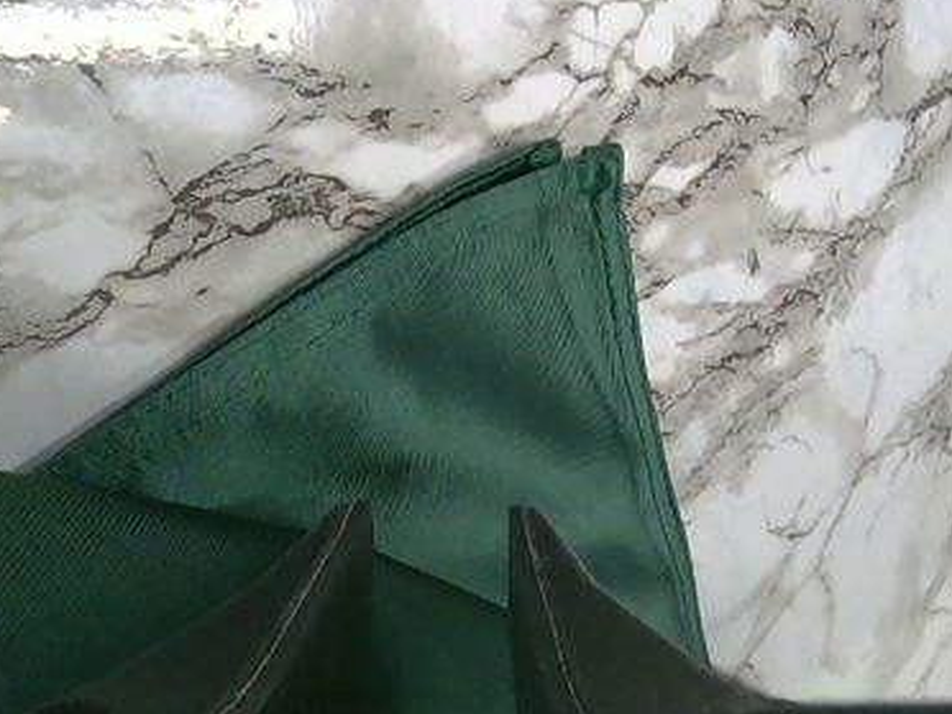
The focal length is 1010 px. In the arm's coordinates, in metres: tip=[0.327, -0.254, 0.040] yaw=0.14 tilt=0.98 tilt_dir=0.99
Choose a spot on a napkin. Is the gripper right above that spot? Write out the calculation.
Napkin: at (423, 328)
Spot straight below the gripper: (343, 497)
Error right in the picture ≈ 0.018 m
Error up in the picture ≈ 0.027 m
Picture right, in the arm's axes = (cos(yaw), sin(yaw)) = (cos(0.14), sin(0.14)) = (0.990, 0.140)
Picture up, in the arm's axes = (-sin(yaw), cos(yaw)) = (-0.140, 0.990)
Move = error right · picture right + error up · picture up = 0.018 · (0.990, 0.140) + 0.027 · (-0.140, 0.990) = (0.014, 0.029) m
Target = tip + move = (0.327, -0.254) + (0.014, 0.029) = (0.341, -0.225) m
Length of the move = √(0.014² + 0.029²) = 0.032 m
Lined up (within 0.02 m)? 0.032 ≥ 0.02, so no
